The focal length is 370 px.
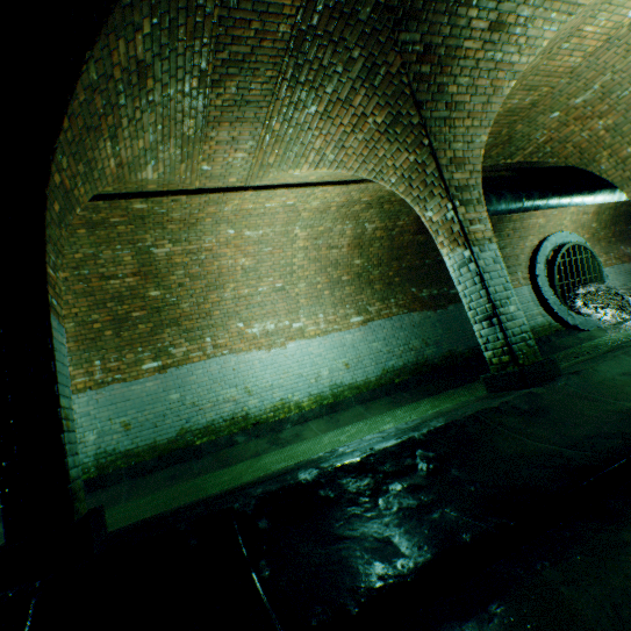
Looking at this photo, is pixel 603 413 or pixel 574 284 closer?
pixel 603 413

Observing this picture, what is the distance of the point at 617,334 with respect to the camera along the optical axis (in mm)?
11680

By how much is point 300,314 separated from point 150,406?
153 inches

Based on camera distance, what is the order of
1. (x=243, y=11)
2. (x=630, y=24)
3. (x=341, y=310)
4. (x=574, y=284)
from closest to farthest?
(x=243, y=11)
(x=630, y=24)
(x=341, y=310)
(x=574, y=284)

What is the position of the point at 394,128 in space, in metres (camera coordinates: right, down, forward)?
(1.02, -2.43, 4.81)

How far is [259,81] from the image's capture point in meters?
4.47

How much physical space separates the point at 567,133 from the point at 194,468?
31.5 feet

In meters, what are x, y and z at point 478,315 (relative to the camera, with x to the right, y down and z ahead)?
(2.08, 0.00, 4.87)

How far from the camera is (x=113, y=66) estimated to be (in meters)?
3.23

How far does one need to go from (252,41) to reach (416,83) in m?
1.92

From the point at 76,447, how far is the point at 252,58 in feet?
14.3

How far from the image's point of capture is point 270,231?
811 centimetres

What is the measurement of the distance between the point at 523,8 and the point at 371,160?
2.34 meters

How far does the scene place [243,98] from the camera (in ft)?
15.2

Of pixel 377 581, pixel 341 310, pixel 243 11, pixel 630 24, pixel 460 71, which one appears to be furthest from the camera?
pixel 341 310

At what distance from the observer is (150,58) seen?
3516mm

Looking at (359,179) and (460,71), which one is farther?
(359,179)

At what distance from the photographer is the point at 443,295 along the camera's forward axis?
10.9 metres

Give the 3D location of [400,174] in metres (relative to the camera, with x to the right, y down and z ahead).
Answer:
(1.18, -1.98, 5.24)

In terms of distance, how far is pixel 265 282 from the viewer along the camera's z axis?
8.71 metres

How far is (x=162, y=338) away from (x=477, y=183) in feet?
21.3

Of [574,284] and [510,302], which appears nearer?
[510,302]

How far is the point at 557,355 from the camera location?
34.6ft
